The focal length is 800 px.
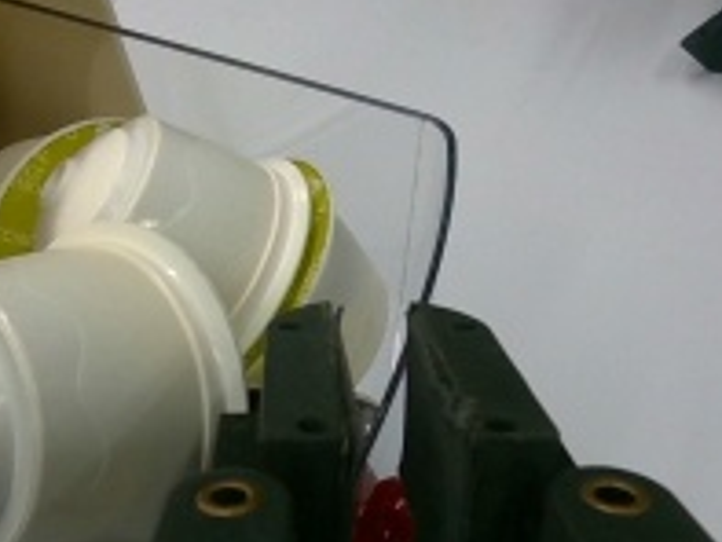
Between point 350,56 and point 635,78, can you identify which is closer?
point 635,78

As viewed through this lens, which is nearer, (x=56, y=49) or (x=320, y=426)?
(x=320, y=426)

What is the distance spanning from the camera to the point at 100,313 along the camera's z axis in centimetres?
8.8

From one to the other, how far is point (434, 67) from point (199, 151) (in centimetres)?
29.2

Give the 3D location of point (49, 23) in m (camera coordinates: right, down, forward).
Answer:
(-0.064, -0.050, 0.161)

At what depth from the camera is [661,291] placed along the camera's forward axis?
299 mm

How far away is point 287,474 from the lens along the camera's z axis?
74 millimetres

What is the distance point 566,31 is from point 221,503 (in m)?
0.386

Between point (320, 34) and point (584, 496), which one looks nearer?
point (584, 496)

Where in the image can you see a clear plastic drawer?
(393, 188)

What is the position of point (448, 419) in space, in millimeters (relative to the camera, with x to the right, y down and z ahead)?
(9, 15, 82)

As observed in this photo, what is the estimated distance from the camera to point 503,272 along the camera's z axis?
0.314 metres

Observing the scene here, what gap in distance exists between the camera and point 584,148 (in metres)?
0.354

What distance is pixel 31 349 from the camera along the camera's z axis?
9.6 centimetres

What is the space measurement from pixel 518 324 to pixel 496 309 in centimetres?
1.0

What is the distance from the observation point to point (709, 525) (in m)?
0.240

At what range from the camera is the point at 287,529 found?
0.214ft
